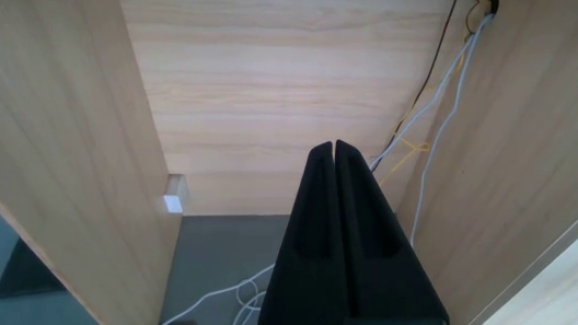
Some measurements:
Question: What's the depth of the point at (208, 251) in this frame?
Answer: Depth: 112.4 cm.

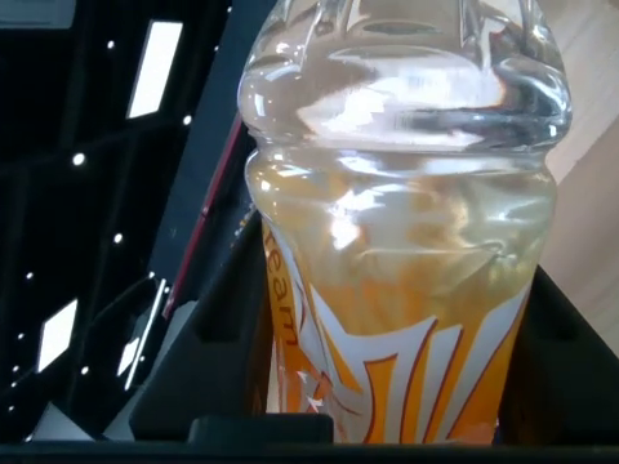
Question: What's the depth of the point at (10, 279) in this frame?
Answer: Depth: 302.9 cm.

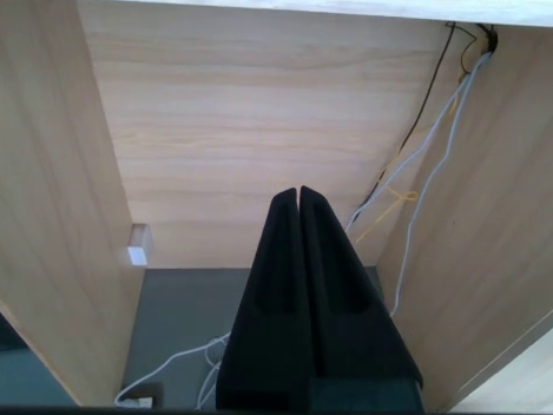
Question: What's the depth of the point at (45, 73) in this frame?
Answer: Depth: 56.5 cm.

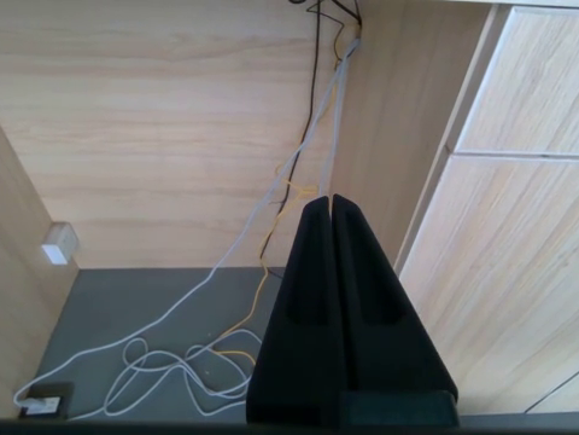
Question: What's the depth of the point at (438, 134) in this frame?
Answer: Depth: 37.8 cm.

